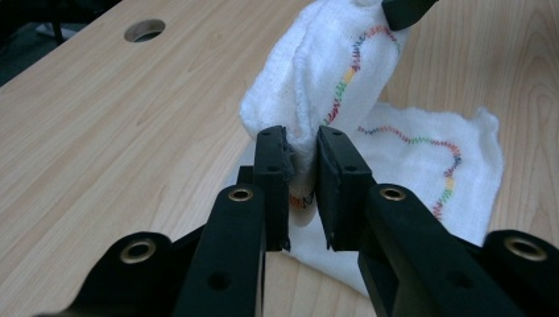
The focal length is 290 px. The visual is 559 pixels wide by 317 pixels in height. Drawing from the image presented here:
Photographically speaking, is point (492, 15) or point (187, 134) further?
point (492, 15)

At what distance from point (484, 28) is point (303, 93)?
0.283 metres

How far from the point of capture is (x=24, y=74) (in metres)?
0.307

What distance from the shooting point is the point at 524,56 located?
0.252 m

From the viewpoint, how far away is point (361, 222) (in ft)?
0.264

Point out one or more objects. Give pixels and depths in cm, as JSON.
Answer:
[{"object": "white cloth", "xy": [343, 73], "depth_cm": 11.5}]

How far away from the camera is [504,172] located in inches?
7.44

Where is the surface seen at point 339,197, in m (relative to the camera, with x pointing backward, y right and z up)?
(-0.078, 0.016, -0.010)

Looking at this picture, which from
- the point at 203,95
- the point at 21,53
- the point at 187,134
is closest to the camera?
the point at 187,134

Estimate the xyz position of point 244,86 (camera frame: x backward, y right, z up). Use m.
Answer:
(-0.261, -0.032, 0.066)

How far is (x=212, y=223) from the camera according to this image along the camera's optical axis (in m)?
0.063

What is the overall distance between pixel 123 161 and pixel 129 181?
0.072ft

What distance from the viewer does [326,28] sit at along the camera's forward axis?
0.390 feet

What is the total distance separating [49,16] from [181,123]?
106.1cm

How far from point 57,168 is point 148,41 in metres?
0.171

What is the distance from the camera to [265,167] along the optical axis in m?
0.078

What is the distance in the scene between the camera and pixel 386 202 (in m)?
0.070

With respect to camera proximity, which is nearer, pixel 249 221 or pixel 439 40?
pixel 249 221
